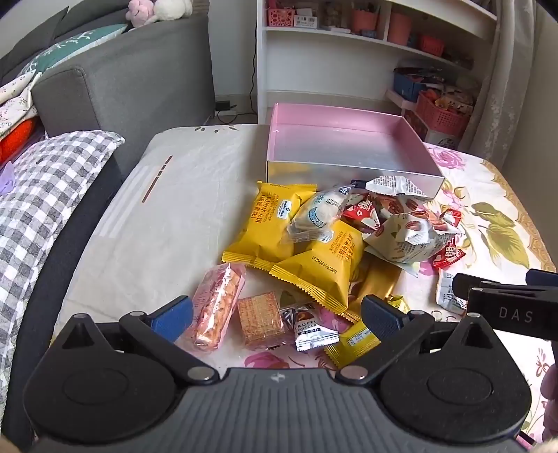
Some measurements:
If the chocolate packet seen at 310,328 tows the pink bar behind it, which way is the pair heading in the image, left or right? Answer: right
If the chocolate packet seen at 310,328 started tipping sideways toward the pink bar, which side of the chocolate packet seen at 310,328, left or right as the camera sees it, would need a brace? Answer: left
